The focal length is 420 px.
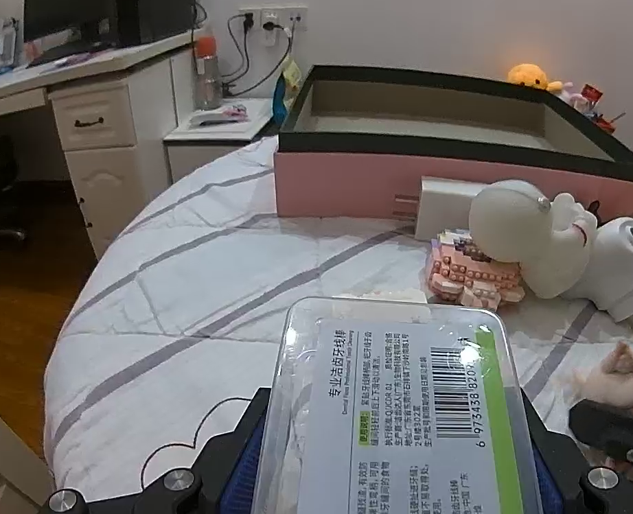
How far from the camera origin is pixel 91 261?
4.746 ft

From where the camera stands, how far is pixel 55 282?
53.42 inches

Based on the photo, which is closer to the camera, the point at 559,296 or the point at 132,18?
the point at 559,296

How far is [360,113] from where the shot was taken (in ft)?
1.502

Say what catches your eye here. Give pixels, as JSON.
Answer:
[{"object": "clear floss-pick box", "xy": [396, 473]}]

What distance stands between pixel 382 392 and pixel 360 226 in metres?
0.190

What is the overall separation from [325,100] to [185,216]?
246mm

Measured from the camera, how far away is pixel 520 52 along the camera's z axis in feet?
3.944

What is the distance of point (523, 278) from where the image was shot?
223 mm

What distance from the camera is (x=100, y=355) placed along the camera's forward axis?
18.4cm

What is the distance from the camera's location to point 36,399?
0.958m

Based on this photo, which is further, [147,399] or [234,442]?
[147,399]

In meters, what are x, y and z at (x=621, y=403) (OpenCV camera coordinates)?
(0.112, 0.054, 0.121)

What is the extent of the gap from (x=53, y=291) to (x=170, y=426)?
1.477 meters

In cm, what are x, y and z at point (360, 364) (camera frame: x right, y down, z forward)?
(1.0, 2.5, 9.5)

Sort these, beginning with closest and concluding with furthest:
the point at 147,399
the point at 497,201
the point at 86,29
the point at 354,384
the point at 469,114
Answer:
the point at 354,384 → the point at 147,399 → the point at 497,201 → the point at 469,114 → the point at 86,29

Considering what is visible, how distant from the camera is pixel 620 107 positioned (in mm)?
1197

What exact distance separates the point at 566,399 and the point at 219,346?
16.0 centimetres
